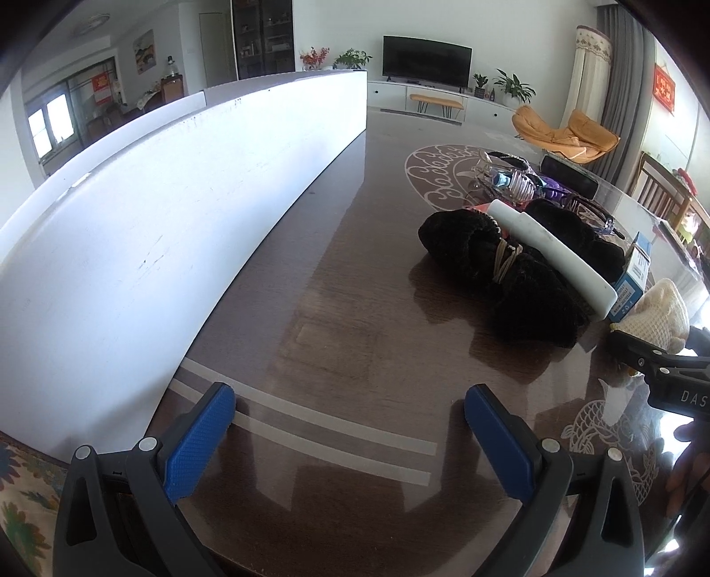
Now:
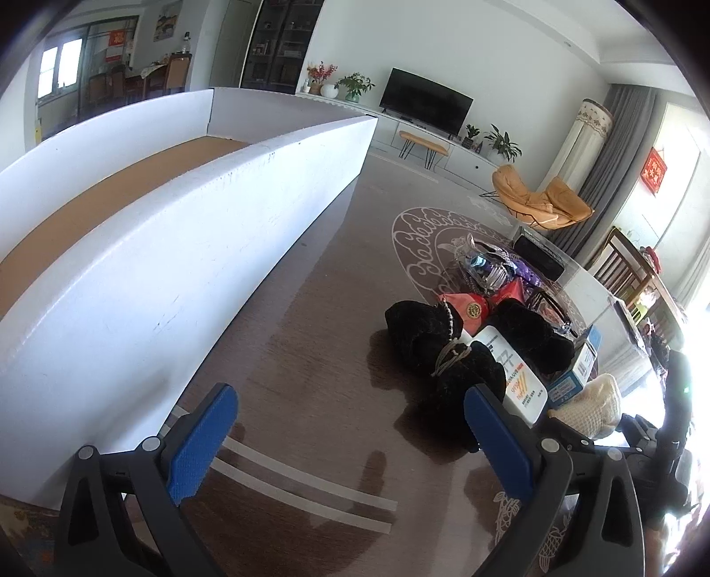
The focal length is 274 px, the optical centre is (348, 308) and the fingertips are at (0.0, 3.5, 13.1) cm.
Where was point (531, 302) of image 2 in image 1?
[565, 205]
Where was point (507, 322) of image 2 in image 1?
[541, 217]
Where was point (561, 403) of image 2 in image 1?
[622, 315]
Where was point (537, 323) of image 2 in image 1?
[575, 222]
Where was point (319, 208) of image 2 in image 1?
[323, 160]
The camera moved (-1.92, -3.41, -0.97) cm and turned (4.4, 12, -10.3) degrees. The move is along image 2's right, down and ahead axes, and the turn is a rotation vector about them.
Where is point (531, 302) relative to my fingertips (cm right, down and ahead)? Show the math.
Match in image 1: (565, 205)
Lens distortion: too large to triangulate
Depth: about 23.4 cm
Right of the camera: about 18.6 cm
Down from the camera: about -0.7 cm
From the fingertips = (right, down, depth) - fingertips = (18.6, -0.7, 23.4) - (0.0, 3.5, 13.1) = (18.6, -4.2, 10.3) cm
Between the fingers? no
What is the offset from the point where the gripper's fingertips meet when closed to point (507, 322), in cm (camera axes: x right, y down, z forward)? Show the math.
Match in image 1: (541, 217)
Lens distortion: too large to triangulate
Depth: about 18.4 cm
Right of the camera: about 12.1 cm
Down from the camera: about 1.0 cm
From the fingertips = (right, down, depth) - fingertips = (12.1, 1.0, 18.4) - (0.0, 3.5, 13.1) = (12.1, -2.5, 5.3) cm
Between the fingers? no
